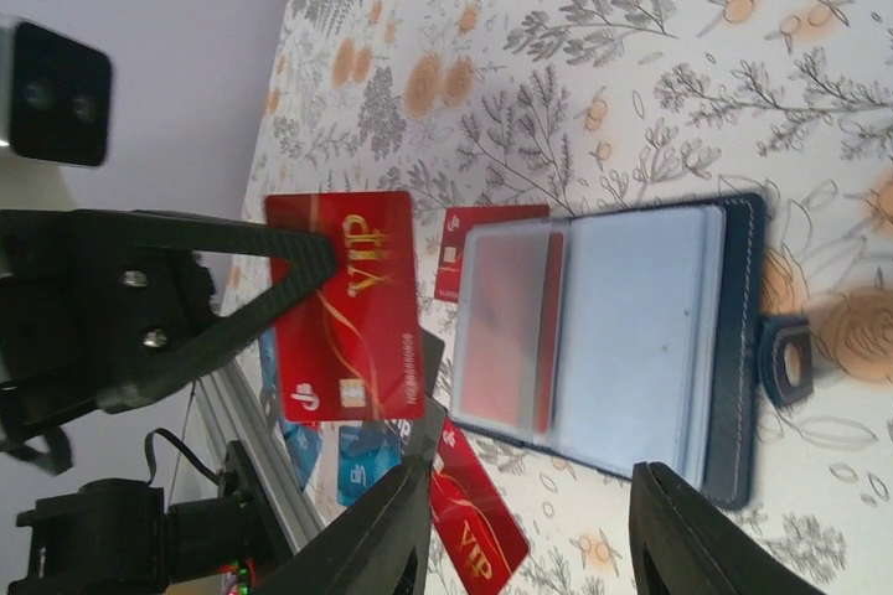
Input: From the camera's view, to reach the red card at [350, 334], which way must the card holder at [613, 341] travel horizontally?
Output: Left.
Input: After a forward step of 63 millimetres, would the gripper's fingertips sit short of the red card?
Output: Yes.
